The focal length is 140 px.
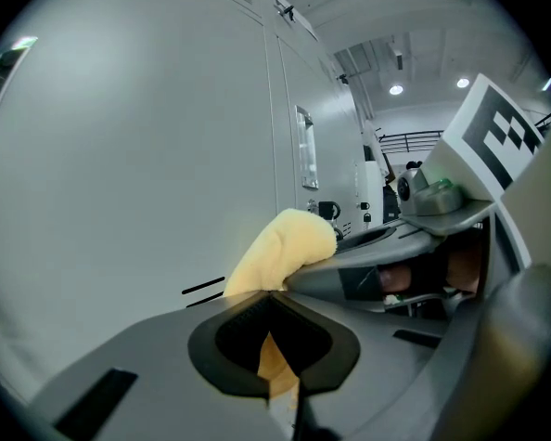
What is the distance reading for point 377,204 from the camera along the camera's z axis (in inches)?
22.72

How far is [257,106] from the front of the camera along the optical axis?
0.345 feet

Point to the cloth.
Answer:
(284, 252)

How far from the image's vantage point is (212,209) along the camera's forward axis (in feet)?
0.276

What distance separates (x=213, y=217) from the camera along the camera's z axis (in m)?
0.085

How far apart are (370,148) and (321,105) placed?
1362mm

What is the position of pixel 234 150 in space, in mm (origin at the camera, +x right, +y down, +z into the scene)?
(-29, -50, 93)

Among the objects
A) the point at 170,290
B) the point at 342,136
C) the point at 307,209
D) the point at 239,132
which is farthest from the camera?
the point at 342,136

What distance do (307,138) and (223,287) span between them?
0.191 m

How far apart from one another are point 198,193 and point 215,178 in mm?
15

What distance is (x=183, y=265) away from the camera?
71 millimetres

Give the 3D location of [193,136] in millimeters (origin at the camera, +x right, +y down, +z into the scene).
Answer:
(-49, -52, 70)

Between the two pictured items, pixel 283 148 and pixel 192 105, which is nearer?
pixel 192 105

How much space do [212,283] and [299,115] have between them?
0.203 metres

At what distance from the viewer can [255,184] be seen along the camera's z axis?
0.357 feet

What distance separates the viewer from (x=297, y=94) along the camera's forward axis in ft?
0.500

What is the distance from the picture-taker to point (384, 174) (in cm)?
115.1

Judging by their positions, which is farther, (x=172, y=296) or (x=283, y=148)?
(x=283, y=148)
